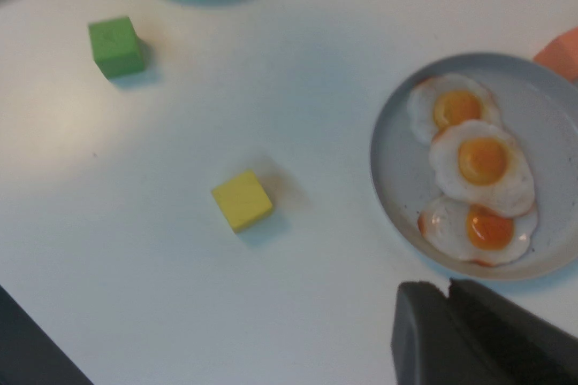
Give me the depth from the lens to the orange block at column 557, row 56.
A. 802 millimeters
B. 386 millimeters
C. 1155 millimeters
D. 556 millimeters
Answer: B.
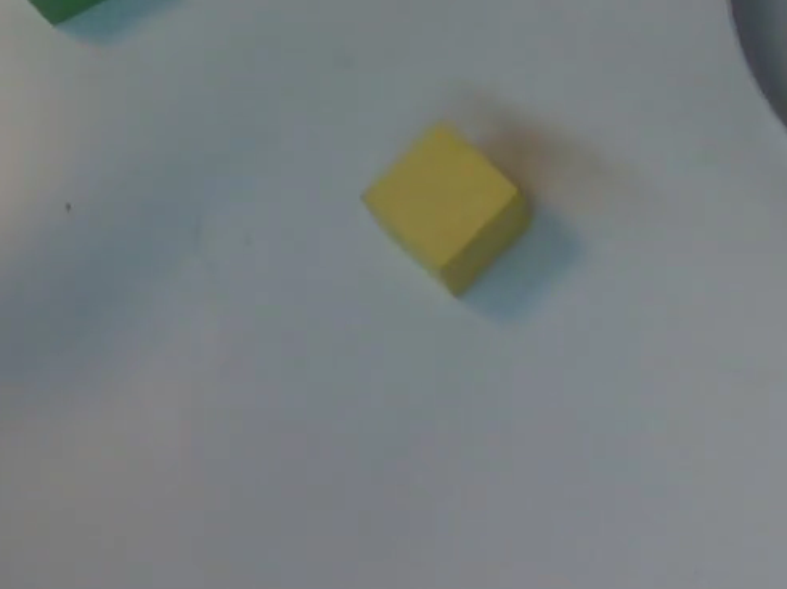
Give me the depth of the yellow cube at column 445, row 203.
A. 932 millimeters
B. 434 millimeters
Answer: B.
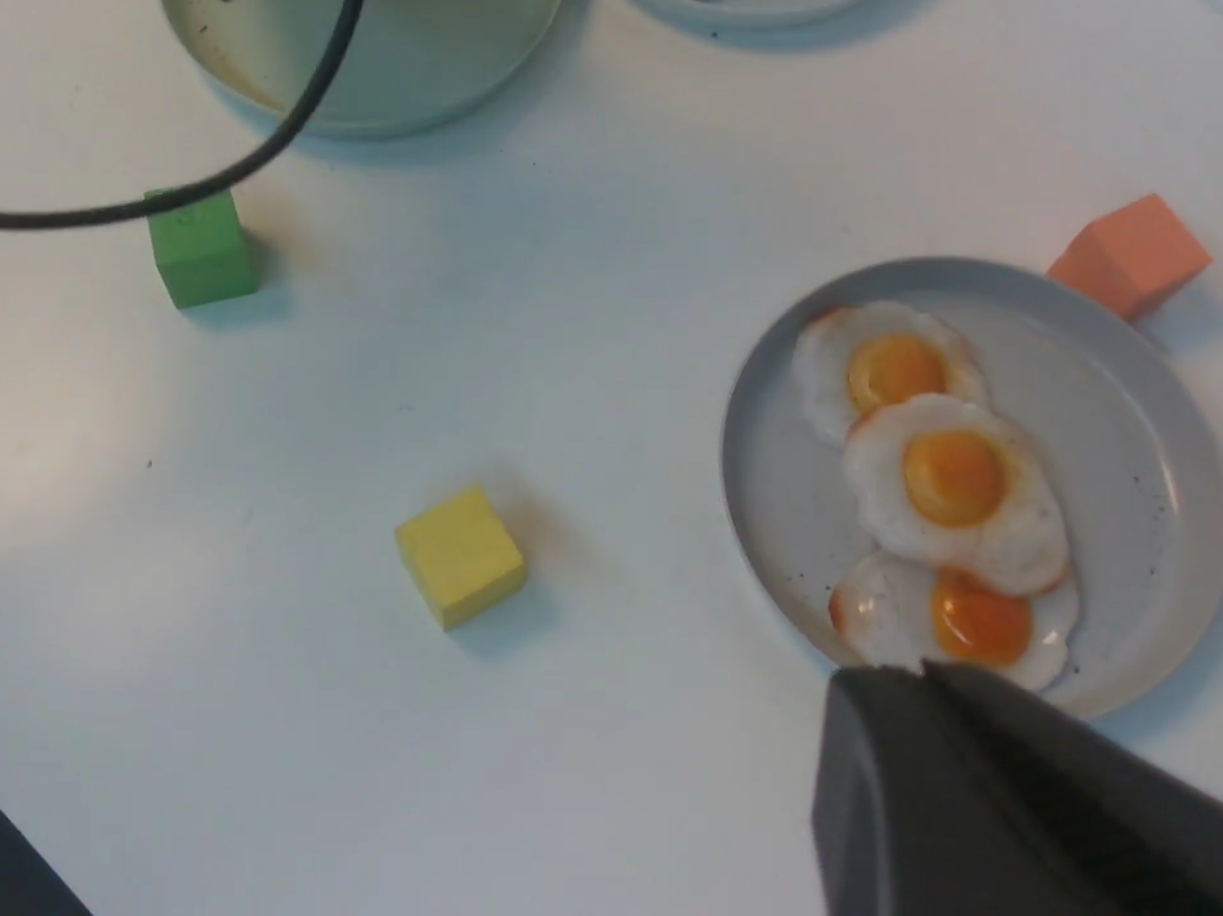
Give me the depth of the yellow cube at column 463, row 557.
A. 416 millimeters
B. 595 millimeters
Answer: A.
